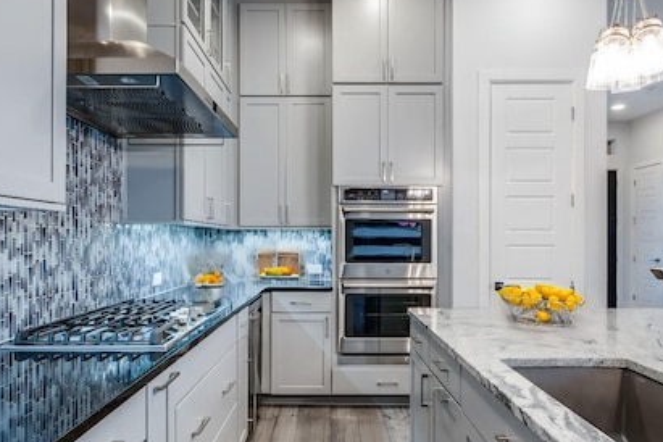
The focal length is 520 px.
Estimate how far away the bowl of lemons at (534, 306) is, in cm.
212.7
